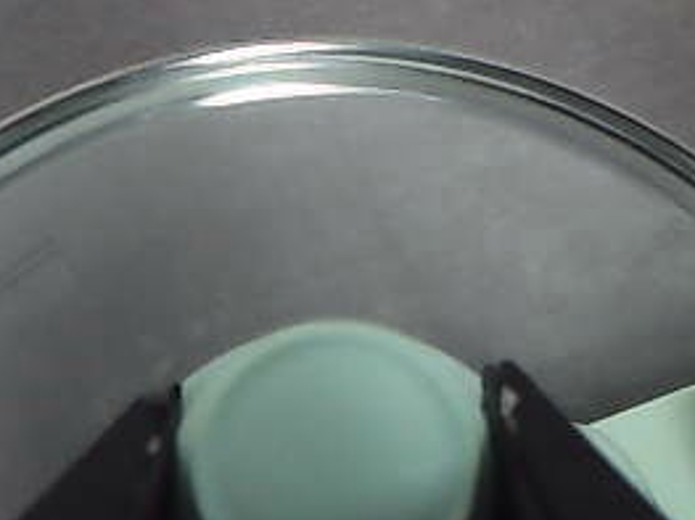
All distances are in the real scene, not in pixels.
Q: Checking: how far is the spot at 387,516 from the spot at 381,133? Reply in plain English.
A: 3.3 inches or so.
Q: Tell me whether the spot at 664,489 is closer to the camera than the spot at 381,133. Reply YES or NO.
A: NO
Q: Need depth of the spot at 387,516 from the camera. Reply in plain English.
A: Depth: 4.2 inches.
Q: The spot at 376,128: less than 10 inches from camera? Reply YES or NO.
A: YES
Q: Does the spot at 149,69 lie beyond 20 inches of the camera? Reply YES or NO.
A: NO
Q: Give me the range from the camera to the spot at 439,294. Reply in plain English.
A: Maybe 7.2 inches.
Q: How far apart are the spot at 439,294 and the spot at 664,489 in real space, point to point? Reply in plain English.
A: Straight line: 10.1 inches.
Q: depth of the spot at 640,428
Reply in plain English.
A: 16.5 inches, roughly.
